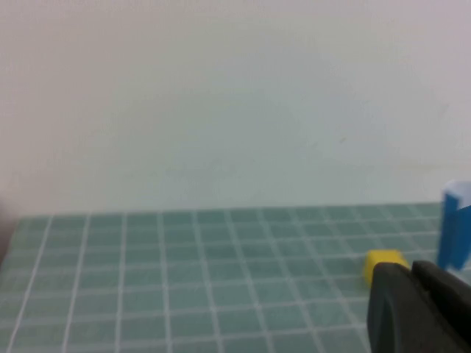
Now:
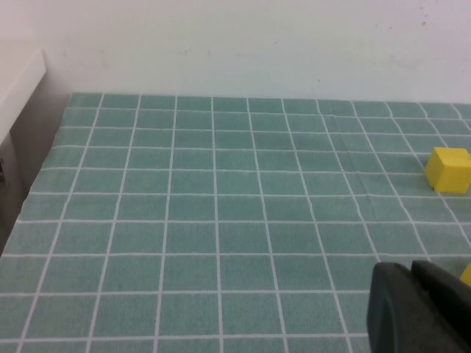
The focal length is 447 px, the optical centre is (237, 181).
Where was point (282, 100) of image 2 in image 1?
[229, 210]
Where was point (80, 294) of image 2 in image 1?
out of view
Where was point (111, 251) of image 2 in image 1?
out of view
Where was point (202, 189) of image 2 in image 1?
[152, 308]
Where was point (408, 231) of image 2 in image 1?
[353, 335]
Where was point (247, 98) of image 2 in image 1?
[195, 211]
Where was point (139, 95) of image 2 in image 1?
[87, 215]
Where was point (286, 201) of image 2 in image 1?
[237, 313]
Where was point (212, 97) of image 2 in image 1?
[160, 212]
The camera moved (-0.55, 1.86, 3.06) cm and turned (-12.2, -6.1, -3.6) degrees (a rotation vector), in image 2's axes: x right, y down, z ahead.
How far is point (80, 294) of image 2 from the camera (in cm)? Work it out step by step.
Same point in image 1: out of view, so can't triangulate
Depth ~ 37.1 cm
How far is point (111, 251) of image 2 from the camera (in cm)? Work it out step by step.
Same point in image 1: out of view, so can't triangulate
Depth ~ 40.9 cm
